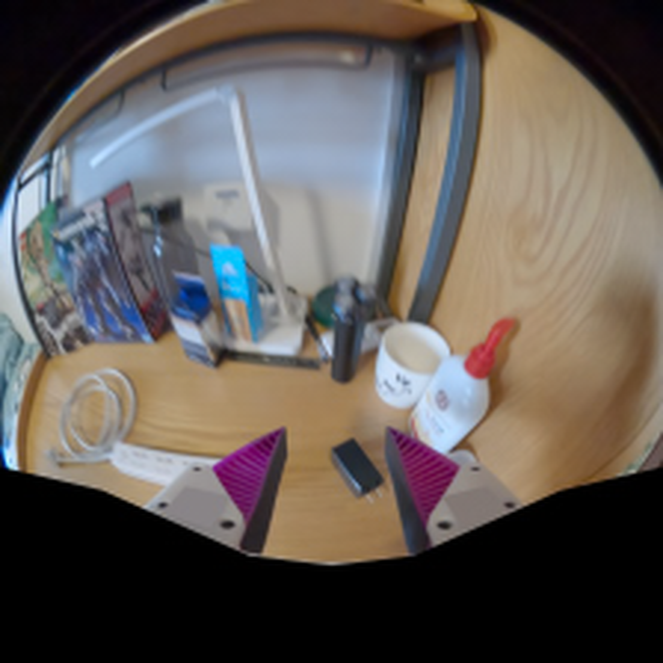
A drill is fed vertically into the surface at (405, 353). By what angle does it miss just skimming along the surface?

84 deg.

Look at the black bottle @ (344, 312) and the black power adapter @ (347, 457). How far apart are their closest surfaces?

0.112 m.

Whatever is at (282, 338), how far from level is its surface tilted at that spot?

7 deg.

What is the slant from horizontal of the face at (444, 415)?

90 deg.

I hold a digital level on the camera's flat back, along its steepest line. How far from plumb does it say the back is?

42 deg.

